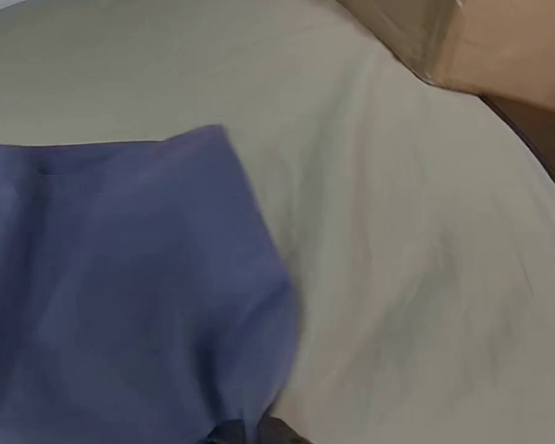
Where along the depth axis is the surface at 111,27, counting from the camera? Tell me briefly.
35.9 cm from the camera.
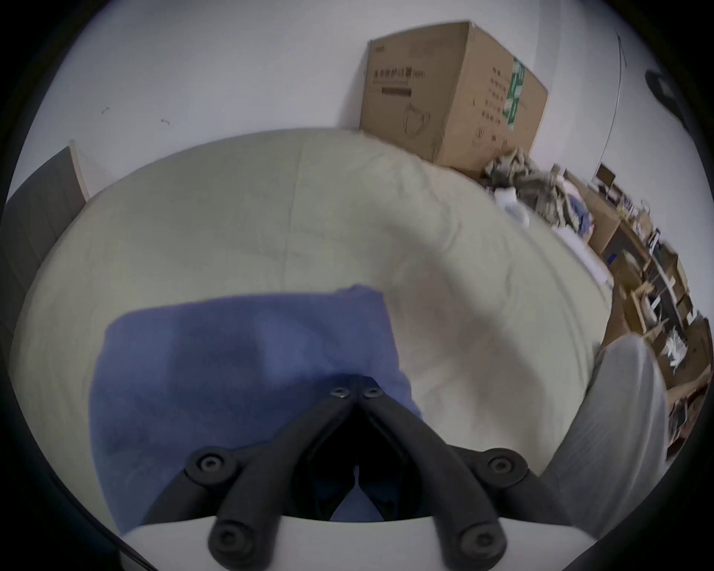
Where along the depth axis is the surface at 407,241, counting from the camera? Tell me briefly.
25.5 cm from the camera.
